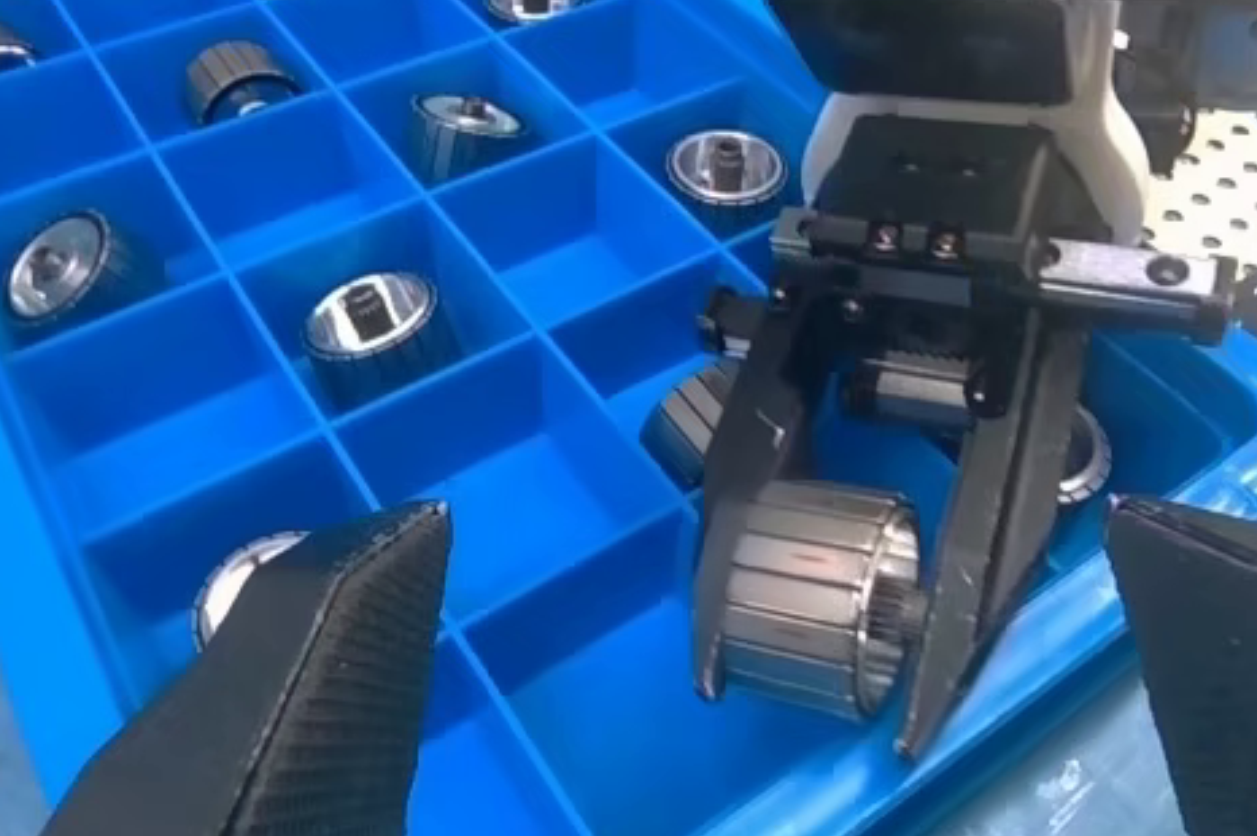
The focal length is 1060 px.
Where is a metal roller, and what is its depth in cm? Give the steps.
Pixel: (818, 624)
Edges: (798, 705), (853, 485)
Apparent size = √((853 - 798)² + (705 - 485)²) = 227 px
Actual size ≈ 3.5 cm
Distance from the camera = focal length × actual size / apparent size = 1060 × 3.5 / 227 = 16.3 cm
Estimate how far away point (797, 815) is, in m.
0.164
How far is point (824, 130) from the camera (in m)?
0.191
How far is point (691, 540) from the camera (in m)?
0.218
